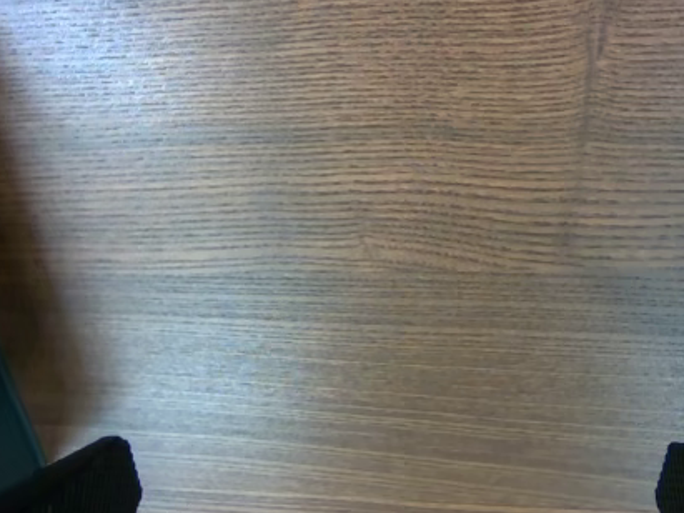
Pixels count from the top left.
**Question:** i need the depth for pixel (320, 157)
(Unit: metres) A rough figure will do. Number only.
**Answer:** 0.19

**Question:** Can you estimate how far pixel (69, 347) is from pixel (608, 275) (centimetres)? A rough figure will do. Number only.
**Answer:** 23

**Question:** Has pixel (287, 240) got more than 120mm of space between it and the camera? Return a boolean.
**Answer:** true

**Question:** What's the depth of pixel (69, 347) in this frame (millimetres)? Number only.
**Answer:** 254

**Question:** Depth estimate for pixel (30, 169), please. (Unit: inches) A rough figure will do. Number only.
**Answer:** 9

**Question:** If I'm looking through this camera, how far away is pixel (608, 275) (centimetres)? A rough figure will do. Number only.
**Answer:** 19

